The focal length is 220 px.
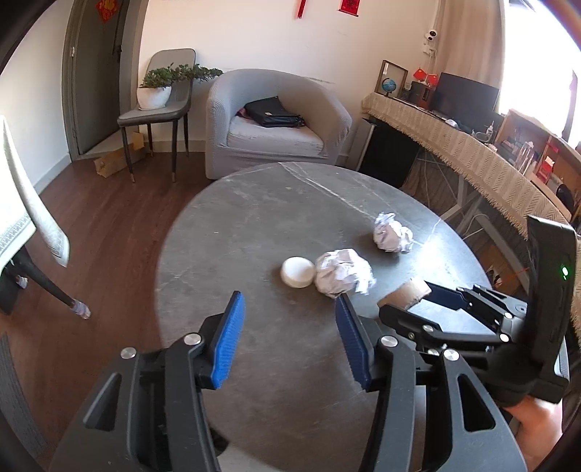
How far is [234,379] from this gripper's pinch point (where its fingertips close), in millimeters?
75

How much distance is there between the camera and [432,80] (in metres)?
1.128

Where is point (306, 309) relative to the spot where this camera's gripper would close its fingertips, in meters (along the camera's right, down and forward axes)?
(0.016, 0.026, 0.059)

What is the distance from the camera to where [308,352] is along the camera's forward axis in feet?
0.525

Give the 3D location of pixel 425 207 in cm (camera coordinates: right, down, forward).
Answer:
(28.1, -6.7, 39.5)

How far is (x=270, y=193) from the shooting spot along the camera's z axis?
1.018 ft

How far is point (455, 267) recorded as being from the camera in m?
0.274

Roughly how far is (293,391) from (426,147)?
120.7 cm

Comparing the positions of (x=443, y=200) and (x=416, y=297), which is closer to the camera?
(x=416, y=297)

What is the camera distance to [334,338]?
0.565ft

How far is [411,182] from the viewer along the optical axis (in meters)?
1.563

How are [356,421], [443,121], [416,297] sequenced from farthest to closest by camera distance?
[443,121] > [416,297] > [356,421]

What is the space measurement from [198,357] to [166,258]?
0.156 m

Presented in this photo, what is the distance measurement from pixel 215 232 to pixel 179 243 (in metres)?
0.041

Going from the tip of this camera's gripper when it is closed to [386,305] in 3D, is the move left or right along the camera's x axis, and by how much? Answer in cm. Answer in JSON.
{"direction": "right", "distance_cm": 7.9}

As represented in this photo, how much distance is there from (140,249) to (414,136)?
1475mm

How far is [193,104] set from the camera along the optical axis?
49.16 inches

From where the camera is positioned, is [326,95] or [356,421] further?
[326,95]

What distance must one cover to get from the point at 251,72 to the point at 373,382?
154.0 centimetres

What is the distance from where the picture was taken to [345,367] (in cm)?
15.3

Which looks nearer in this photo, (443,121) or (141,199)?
(443,121)

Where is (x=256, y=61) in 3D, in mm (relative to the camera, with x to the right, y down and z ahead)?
(-216, -1196, 1128)

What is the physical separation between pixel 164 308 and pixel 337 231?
21.5 centimetres

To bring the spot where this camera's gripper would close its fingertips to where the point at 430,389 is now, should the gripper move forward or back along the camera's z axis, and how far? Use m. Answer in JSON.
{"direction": "back", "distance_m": 0.071}

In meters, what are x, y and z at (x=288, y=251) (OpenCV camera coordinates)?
(0.000, 0.012, 0.236)

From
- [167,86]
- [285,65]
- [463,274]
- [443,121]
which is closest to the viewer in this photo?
[463,274]

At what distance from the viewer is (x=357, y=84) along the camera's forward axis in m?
1.305
